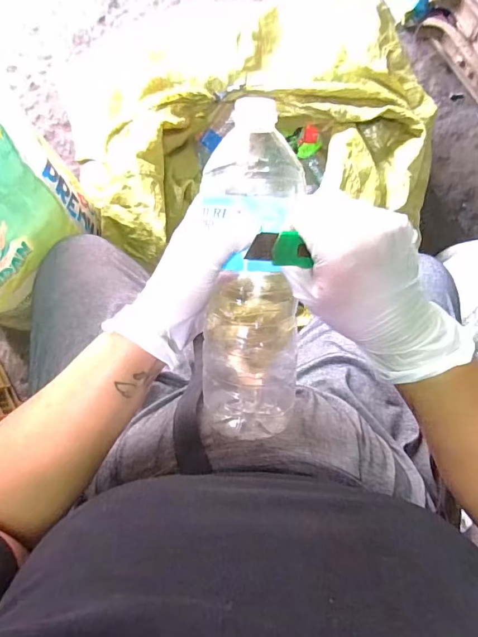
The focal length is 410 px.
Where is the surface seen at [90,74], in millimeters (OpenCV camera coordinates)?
(-354, -584, 985)

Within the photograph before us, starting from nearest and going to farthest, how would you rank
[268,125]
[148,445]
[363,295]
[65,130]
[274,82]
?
[363,295]
[268,125]
[148,445]
[274,82]
[65,130]

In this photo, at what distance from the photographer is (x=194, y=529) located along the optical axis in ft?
0.661

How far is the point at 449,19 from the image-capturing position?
0.977 meters

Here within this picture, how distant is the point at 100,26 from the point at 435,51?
840 millimetres

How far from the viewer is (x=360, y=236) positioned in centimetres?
23.5

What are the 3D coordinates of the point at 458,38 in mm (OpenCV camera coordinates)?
(515, -657, 967)

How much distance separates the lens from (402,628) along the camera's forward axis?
171 mm

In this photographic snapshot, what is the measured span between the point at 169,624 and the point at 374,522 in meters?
0.111

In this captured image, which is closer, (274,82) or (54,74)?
(274,82)

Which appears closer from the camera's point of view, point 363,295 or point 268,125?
point 363,295

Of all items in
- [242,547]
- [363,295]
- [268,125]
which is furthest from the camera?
[268,125]

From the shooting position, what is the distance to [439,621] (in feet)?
0.565

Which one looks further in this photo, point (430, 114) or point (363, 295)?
point (430, 114)

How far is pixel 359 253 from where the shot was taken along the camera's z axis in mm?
234

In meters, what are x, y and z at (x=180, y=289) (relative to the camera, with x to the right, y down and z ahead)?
(-0.042, -0.020, 0.291)

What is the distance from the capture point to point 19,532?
280 millimetres

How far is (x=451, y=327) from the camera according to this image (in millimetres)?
269

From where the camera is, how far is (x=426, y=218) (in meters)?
1.024

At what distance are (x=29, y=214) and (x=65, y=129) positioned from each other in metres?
0.598

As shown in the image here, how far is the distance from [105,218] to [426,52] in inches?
36.45

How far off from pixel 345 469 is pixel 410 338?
0.133m

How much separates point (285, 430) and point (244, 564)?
160mm
